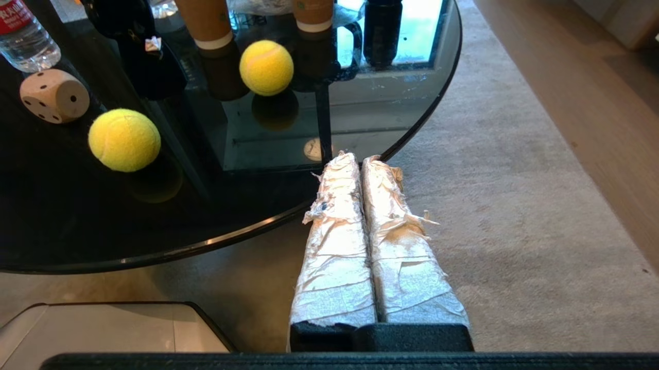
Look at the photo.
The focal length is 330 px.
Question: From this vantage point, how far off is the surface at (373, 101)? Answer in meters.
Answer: Maybe 0.424 m.

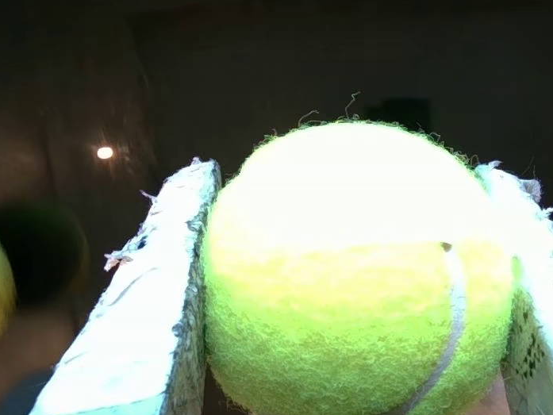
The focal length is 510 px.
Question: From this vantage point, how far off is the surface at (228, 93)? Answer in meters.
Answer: Maybe 0.235 m.

